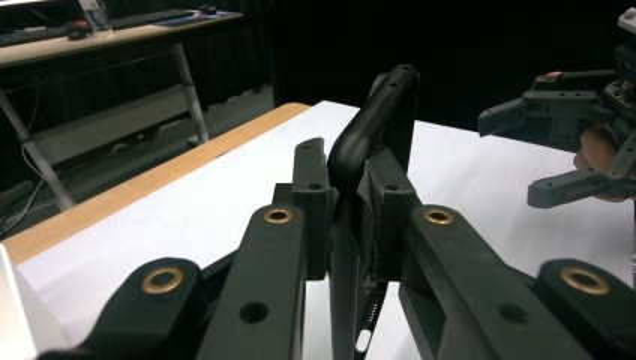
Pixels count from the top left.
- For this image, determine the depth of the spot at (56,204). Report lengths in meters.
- 1.565 m
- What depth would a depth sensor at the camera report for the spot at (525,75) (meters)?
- 0.956 m
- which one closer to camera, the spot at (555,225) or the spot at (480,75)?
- the spot at (555,225)
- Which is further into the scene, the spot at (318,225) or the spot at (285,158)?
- the spot at (285,158)
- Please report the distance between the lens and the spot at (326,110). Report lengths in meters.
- 0.645 m
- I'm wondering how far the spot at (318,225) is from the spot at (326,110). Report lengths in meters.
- 0.579 m
